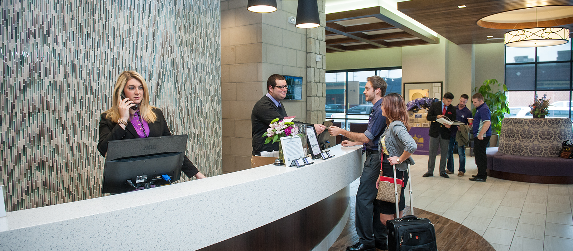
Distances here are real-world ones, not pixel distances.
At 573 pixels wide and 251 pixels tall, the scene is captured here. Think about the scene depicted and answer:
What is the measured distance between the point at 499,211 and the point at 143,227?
4834 millimetres

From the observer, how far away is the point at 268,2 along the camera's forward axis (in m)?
3.45

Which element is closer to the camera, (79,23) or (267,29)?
(79,23)

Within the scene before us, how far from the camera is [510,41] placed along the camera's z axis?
6934mm

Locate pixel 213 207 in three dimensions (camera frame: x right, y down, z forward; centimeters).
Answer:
(-36, 41, 182)

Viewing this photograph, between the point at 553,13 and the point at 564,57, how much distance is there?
378cm

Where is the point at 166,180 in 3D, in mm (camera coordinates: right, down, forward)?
(-636, 292, 1937)

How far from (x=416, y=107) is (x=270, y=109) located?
17.7ft

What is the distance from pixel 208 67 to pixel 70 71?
158 cm

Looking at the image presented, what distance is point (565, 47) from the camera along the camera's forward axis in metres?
10.5

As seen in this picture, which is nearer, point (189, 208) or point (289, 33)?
point (189, 208)

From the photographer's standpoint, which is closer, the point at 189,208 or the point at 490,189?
the point at 189,208

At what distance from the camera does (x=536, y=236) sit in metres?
3.93

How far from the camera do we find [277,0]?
5.23m

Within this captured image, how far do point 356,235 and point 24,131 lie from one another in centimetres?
309

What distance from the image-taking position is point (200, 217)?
176cm

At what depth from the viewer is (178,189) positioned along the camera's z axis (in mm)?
1841

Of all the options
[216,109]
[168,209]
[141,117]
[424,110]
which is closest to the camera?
[168,209]

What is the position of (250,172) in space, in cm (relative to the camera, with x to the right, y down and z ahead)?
(-23, 30, 230)

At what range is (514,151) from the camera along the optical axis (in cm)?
711

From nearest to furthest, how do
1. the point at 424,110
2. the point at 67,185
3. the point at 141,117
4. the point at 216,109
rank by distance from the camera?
the point at 141,117
the point at 67,185
the point at 216,109
the point at 424,110

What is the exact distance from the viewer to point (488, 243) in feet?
12.1

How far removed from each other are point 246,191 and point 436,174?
640cm
